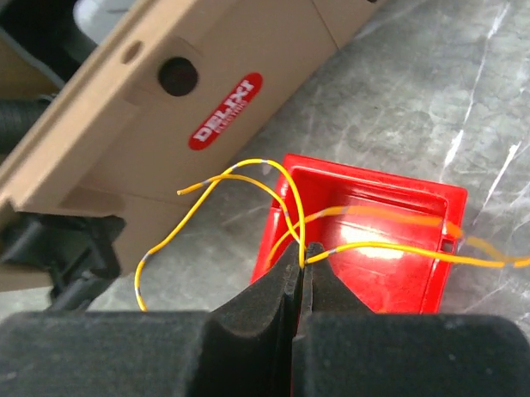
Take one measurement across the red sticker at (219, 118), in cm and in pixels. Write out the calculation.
True size ≈ 7.8 cm
Edges: (192, 149), (260, 75)
Apparent size = √((260 - 192)² + (149 - 75)²) = 100 px
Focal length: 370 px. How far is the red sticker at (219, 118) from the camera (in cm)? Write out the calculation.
Distance = focal length × true size / apparent size = 370 × 7.8 / 100 = 28.9 cm
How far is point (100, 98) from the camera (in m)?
0.186
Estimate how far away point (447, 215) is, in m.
0.215
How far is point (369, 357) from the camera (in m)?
0.031
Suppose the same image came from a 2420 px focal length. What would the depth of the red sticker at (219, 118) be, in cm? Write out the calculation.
Distance = focal length × true size / apparent size = 2420 × 7.8 / 100 = 188.8 cm
